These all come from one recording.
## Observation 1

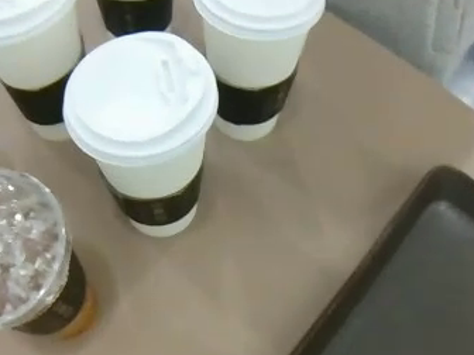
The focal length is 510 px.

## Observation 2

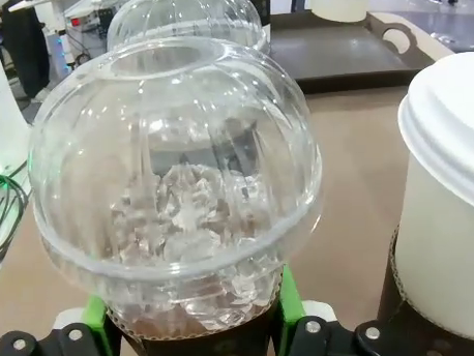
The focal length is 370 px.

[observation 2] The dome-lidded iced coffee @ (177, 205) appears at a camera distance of 83 millimeters.
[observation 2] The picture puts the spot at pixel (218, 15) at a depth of 174 millimeters.
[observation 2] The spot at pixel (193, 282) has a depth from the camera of 83 millimeters.
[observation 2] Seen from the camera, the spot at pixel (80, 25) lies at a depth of 2394 millimeters.
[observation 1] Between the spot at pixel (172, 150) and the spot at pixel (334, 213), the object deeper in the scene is the spot at pixel (334, 213).
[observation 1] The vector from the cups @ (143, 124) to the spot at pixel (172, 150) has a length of 21 millimeters.
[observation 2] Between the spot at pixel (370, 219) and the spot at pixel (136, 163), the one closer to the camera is the spot at pixel (136, 163).
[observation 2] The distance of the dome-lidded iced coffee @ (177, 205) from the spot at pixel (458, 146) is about 69 millimeters.
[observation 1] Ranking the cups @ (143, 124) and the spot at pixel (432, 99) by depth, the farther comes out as the spot at pixel (432, 99).
